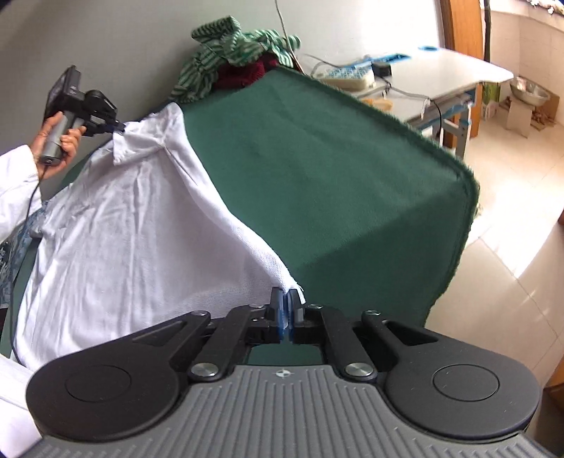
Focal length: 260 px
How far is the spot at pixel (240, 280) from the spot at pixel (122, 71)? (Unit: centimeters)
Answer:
Just about 82.9 centimeters.
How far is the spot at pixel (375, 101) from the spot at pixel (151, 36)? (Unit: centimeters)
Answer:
Just about 68.7 centimeters.
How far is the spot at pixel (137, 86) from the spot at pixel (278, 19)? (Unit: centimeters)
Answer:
Just about 50.7 centimeters.
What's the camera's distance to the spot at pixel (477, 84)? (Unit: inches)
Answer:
It's 21.6 inches away.
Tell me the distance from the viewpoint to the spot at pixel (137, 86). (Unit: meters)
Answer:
Its depth is about 0.639 meters.
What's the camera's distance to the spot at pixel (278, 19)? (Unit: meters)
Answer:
0.655 meters, roughly.
